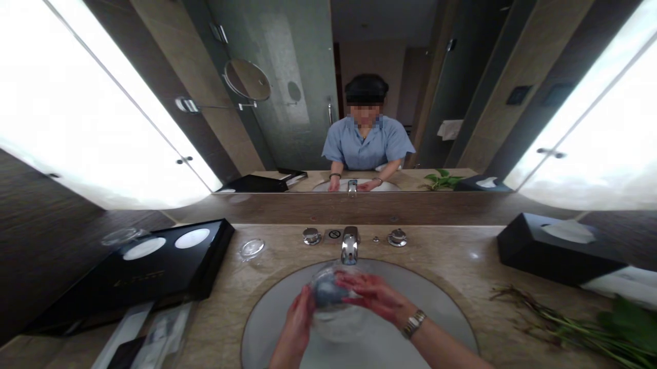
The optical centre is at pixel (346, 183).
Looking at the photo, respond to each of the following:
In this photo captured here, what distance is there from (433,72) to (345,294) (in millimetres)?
2445

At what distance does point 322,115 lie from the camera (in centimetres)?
139.3

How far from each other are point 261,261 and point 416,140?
2.331 metres

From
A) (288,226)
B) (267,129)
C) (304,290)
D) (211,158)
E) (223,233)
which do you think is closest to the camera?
(304,290)

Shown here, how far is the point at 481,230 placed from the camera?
1.837ft

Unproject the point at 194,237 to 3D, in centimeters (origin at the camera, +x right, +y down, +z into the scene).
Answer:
(-47.1, 22.2, 50.5)

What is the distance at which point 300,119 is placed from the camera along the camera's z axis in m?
1.612

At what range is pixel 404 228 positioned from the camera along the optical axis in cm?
58.8

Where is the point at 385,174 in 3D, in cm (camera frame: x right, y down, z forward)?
(21.2, -6.6, 86.6)

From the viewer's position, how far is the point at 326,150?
39.79 inches

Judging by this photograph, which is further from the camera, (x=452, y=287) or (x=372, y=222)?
(x=372, y=222)

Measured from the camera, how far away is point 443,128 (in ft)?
6.230

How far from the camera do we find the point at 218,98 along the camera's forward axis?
85.7 centimetres

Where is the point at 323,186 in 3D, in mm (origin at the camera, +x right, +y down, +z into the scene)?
(-131, 22, 947)

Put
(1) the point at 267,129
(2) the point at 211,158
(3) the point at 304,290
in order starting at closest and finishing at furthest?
(3) the point at 304,290 < (2) the point at 211,158 < (1) the point at 267,129

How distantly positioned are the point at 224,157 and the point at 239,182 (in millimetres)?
216

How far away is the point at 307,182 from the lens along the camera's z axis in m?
0.975

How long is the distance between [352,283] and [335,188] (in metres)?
0.572

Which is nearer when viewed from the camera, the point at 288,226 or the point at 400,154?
the point at 288,226

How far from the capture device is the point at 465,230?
56.1 cm

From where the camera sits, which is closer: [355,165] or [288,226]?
[288,226]

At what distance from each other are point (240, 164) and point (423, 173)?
1.130m

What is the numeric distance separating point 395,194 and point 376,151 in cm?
49.2
